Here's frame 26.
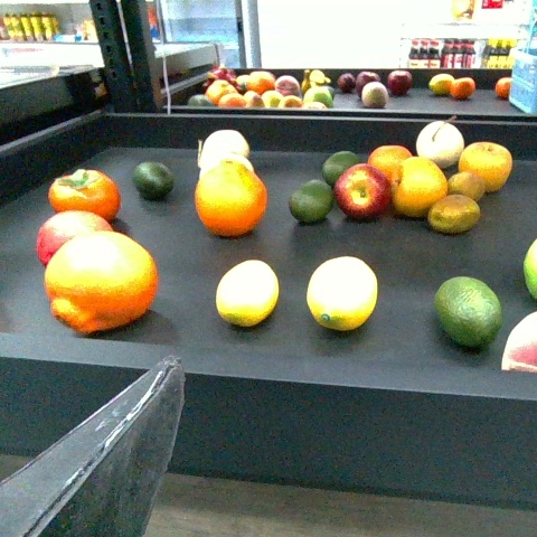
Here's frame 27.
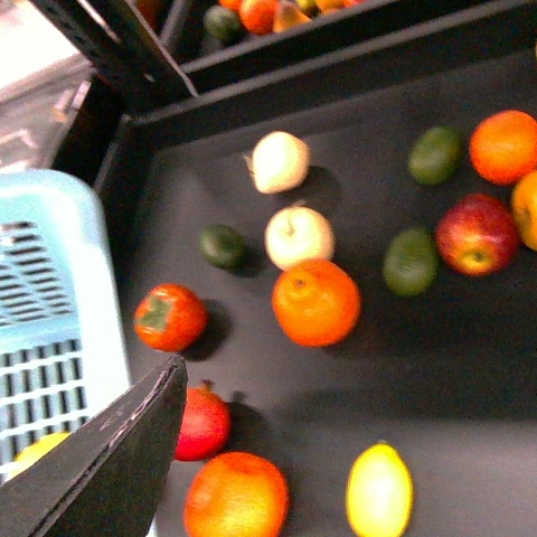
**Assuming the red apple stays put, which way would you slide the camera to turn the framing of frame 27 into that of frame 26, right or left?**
Right

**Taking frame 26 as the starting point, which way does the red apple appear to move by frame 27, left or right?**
Right

